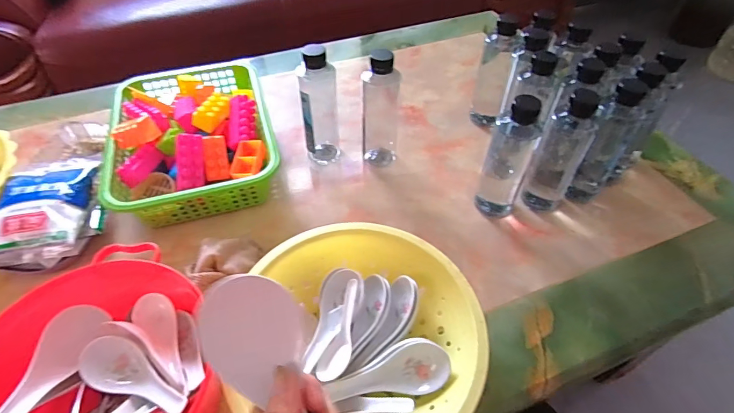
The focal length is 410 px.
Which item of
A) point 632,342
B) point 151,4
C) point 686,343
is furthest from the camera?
point 151,4

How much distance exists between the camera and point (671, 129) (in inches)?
75.26

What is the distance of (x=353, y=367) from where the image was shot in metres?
0.421

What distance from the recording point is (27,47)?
1.096 m

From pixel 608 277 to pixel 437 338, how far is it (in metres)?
0.236

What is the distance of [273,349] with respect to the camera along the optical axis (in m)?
0.273

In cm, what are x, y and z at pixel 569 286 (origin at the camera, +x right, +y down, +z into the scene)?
(24.7, 9.7, 49.8)

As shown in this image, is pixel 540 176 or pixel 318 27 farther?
pixel 318 27

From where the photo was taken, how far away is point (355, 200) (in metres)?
0.586

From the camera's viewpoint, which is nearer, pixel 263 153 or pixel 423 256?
pixel 423 256

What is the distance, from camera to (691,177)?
24.50 inches

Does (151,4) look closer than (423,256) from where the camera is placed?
No

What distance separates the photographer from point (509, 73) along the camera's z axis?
24.31 inches

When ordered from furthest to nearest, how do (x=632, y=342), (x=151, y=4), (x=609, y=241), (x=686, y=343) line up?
(x=151, y=4), (x=686, y=343), (x=609, y=241), (x=632, y=342)

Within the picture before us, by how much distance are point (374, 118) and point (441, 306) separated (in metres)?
0.342

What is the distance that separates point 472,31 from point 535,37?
1.220ft

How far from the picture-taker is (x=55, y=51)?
1.093 meters

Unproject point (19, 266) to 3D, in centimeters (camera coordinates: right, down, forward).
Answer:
(-43.2, 7.5, 50.8)

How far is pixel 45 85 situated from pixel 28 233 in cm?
85.3

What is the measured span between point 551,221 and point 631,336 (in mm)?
171

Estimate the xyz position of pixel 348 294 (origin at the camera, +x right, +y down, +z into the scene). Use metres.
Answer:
(-0.020, 0.097, 0.451)

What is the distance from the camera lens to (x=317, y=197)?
609 millimetres

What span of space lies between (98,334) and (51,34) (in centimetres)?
104.0
